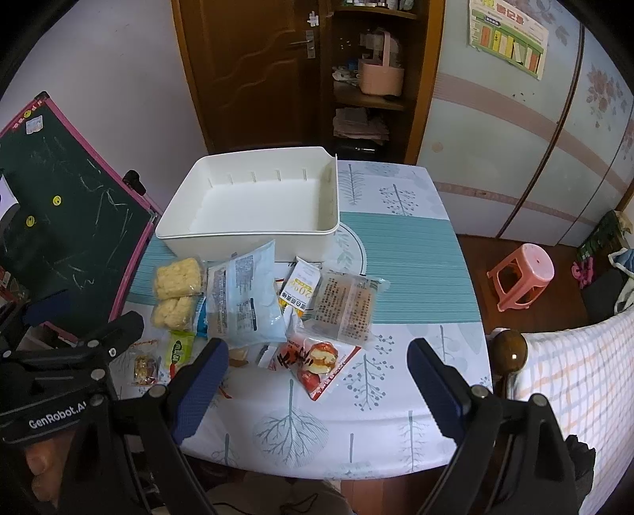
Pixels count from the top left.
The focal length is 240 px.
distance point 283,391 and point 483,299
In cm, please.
Roughly 120.4 cm.
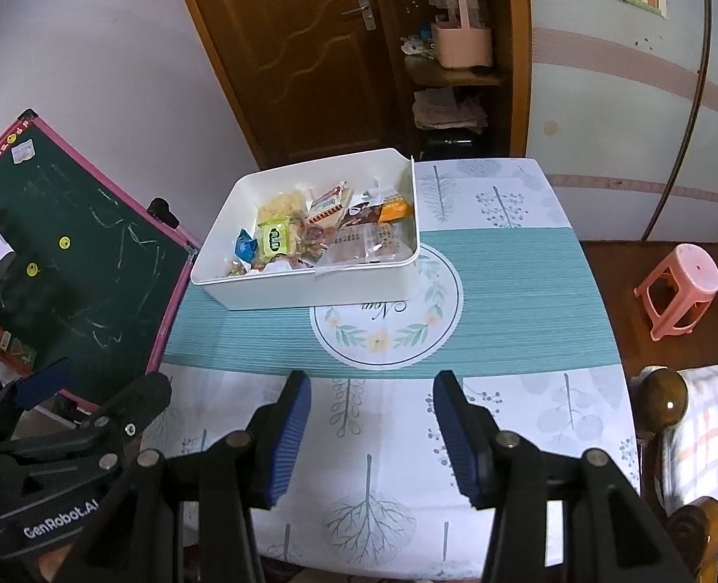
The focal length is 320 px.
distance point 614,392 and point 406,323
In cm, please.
Roughly 27.5 cm.
